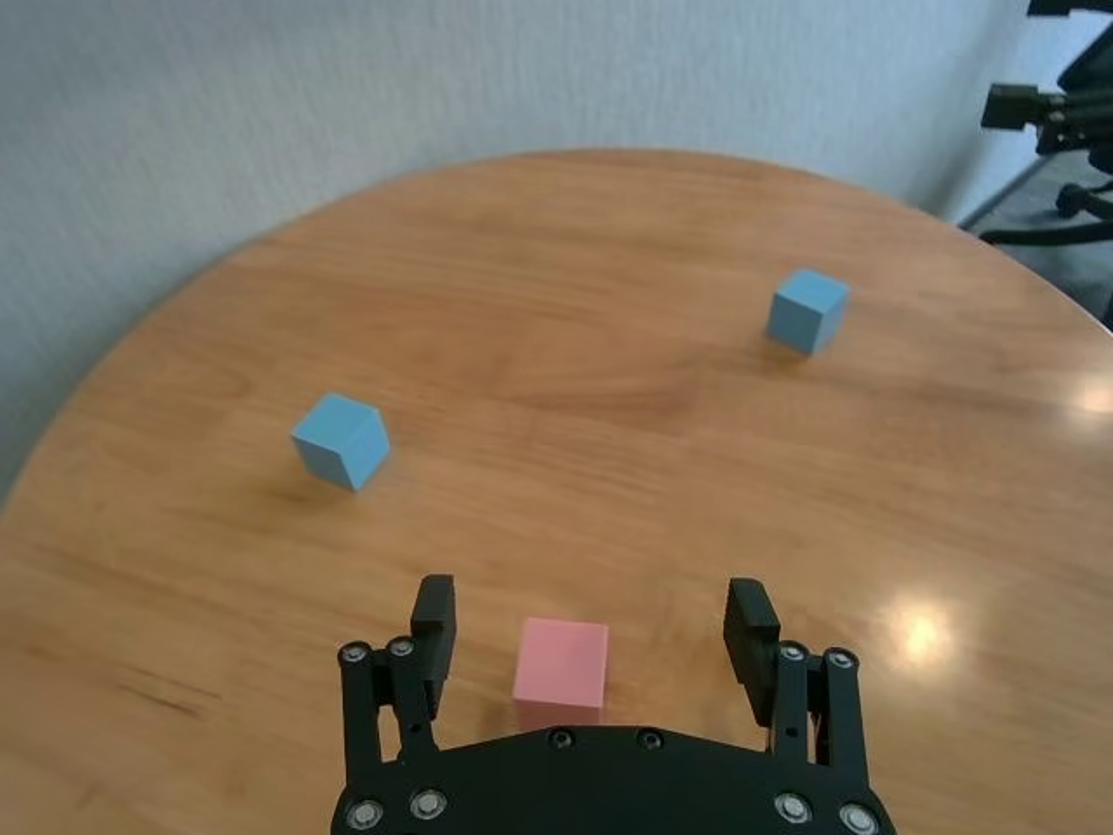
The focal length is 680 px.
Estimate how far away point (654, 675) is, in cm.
26.2
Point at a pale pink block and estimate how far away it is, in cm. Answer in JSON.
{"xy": [562, 665], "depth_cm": 23.7}
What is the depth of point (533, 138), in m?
0.637
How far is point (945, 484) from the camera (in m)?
0.314
